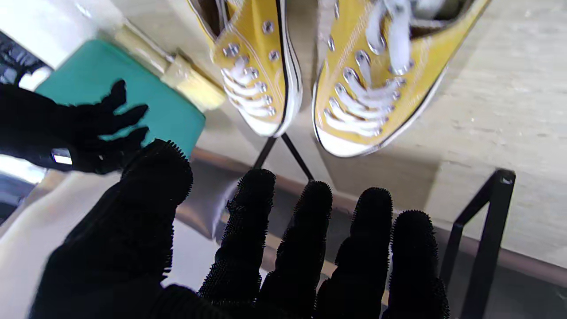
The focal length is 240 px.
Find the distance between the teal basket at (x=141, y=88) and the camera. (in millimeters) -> 395mm, roughly.
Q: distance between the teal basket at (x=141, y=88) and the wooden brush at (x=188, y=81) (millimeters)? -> My estimate is 96mm.
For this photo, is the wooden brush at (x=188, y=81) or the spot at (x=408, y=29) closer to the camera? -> Going with the spot at (x=408, y=29).
